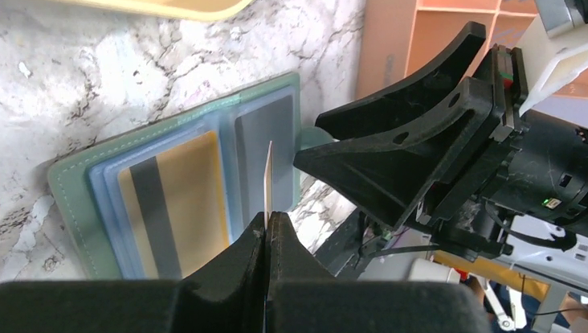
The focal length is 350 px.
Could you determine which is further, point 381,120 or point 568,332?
point 568,332

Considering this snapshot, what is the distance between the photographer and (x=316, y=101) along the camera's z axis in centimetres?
26.8

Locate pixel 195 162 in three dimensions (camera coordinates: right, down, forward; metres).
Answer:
(-0.048, -0.002, 0.169)

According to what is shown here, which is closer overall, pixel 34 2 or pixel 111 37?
pixel 34 2

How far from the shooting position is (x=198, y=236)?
0.186 metres

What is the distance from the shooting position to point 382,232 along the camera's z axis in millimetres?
463

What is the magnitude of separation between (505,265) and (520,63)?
0.702 meters

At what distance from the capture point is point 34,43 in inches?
4.45

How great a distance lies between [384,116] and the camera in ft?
0.788

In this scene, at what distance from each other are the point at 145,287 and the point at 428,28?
13.00 inches

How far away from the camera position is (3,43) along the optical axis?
107mm

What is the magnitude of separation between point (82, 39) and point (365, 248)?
1.271ft

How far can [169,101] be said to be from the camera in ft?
0.532

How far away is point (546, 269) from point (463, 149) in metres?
0.659

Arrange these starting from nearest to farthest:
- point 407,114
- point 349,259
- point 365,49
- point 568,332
point 407,114 → point 365,49 → point 349,259 → point 568,332

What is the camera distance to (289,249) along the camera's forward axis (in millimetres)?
98

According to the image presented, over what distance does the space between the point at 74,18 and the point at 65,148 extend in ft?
0.154

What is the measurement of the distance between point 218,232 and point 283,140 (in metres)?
0.072

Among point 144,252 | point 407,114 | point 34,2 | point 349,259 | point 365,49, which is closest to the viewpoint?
point 34,2

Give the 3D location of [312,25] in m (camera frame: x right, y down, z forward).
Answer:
(0.012, -0.095, 0.237)

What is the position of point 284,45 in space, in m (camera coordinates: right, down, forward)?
(-0.006, -0.076, 0.219)

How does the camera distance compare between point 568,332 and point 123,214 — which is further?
point 568,332

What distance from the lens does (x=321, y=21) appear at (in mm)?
246
